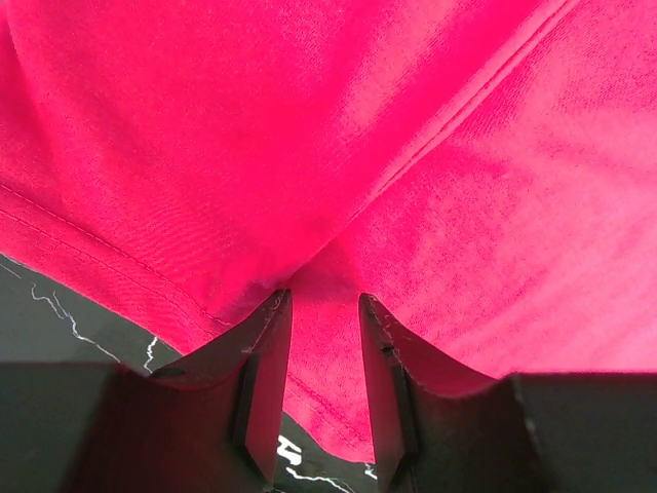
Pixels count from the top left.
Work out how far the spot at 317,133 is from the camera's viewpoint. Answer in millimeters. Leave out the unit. 120
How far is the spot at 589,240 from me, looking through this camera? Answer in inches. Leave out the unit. 6
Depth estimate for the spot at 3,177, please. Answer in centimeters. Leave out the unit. 12
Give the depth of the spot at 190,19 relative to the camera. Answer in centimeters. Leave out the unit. 10
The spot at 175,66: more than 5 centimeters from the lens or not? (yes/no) yes
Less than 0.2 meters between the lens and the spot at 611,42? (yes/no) yes
